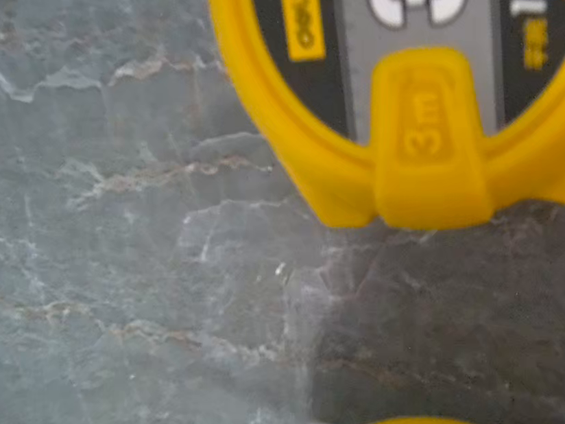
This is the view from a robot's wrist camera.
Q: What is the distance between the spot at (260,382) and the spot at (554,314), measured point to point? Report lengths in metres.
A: 0.070 m
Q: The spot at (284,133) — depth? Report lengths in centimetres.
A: 6.4 cm
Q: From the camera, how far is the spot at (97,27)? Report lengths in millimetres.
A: 116 mm
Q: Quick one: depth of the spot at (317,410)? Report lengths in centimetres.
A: 11.0 cm
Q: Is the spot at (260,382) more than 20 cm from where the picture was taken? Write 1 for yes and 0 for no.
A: 0
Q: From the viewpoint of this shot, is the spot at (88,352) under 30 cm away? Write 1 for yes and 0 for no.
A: 1
